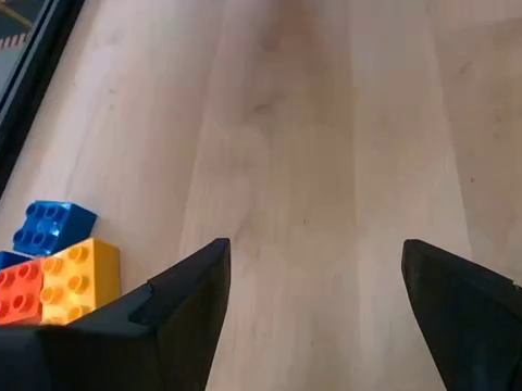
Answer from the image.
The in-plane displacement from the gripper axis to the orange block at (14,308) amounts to 14.8 centimeters left and 5.7 centimeters down.
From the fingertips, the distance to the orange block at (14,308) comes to 16.7 centimeters.
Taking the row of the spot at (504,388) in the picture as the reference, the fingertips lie above it.
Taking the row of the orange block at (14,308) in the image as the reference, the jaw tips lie above it.
